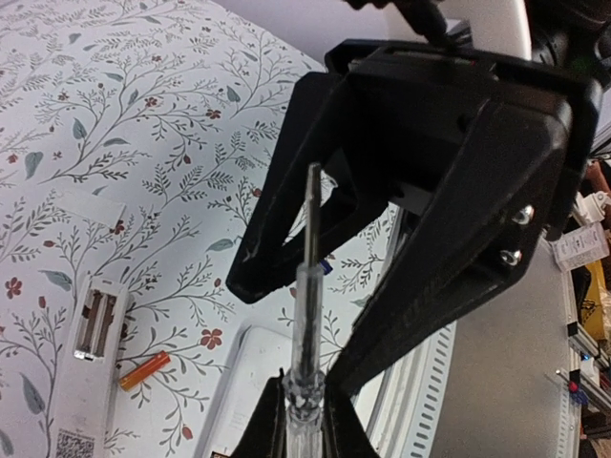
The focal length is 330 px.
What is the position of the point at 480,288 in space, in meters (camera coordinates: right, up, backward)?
(0.056, -0.020, -0.091)

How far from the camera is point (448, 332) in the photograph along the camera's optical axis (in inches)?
13.68

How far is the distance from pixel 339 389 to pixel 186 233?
0.754 feet

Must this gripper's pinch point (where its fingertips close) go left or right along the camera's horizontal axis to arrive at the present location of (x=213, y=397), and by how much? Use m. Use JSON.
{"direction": "left", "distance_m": 0.068}

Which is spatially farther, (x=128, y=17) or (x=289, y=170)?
(x=128, y=17)

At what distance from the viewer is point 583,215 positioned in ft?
2.834

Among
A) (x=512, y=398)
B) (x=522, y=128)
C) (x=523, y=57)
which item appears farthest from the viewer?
(x=512, y=398)

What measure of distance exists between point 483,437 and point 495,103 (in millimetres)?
404

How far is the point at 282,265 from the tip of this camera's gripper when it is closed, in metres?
0.043

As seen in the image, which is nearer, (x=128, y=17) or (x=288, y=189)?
(x=288, y=189)

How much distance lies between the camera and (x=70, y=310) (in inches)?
7.77

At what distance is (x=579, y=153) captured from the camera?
71mm

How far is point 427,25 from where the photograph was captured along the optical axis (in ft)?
0.302

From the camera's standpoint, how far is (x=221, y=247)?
0.282 meters

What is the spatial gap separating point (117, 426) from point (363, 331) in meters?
0.215

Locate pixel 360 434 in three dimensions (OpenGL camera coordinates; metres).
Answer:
(0.013, -0.047, -0.062)

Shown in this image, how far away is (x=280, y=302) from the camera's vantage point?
282mm

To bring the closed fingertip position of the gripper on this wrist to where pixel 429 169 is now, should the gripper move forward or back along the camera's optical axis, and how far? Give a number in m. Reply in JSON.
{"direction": "forward", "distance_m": 0.025}

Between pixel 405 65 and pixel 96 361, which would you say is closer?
pixel 405 65

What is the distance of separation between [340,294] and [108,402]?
0.226 meters

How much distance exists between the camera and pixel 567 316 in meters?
0.528

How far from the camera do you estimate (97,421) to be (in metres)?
0.156

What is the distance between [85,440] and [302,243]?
19.4cm

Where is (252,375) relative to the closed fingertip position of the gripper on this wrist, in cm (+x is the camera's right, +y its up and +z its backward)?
(-3.8, -6.0, -12.8)

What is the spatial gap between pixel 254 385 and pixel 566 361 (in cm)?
61.6

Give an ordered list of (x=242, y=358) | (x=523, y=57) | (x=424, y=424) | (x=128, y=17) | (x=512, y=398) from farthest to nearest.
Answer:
(x=128, y=17), (x=512, y=398), (x=424, y=424), (x=242, y=358), (x=523, y=57)

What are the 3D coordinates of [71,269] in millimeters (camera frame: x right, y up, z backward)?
(-183, -36, -212)
